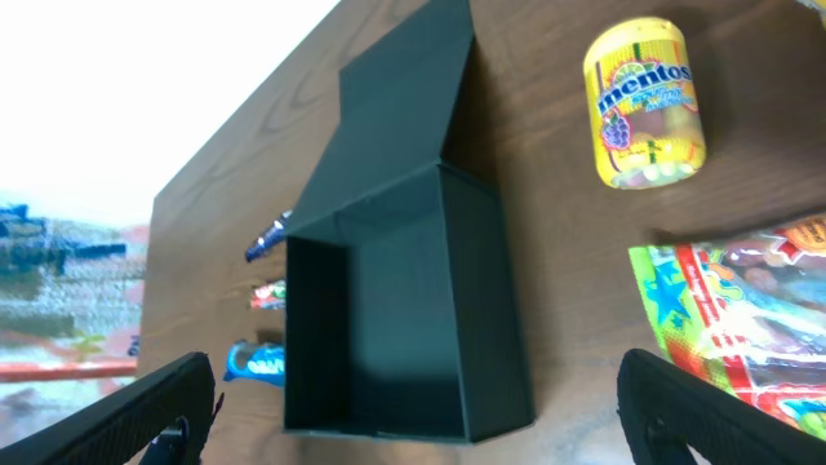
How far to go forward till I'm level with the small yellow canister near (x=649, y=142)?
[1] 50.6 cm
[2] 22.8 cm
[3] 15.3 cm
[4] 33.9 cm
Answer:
3
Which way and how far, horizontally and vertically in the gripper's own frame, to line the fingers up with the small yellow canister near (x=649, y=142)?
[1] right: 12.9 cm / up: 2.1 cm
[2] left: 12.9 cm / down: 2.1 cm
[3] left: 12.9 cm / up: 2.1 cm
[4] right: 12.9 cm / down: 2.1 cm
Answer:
1
